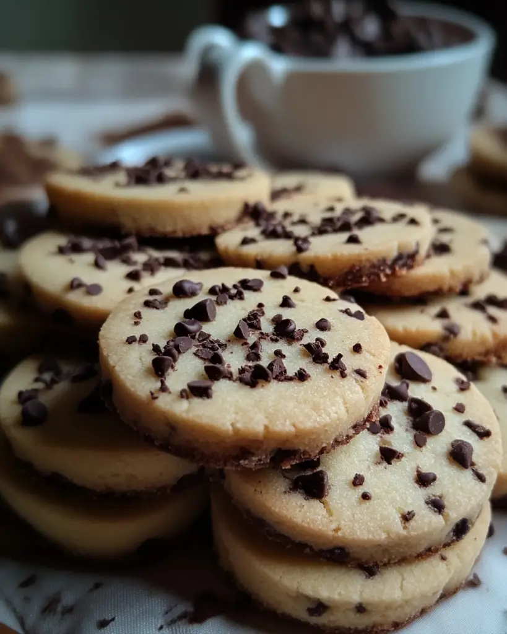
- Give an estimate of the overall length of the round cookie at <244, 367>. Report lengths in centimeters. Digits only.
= 6.0
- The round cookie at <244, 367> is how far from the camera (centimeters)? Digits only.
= 22.3
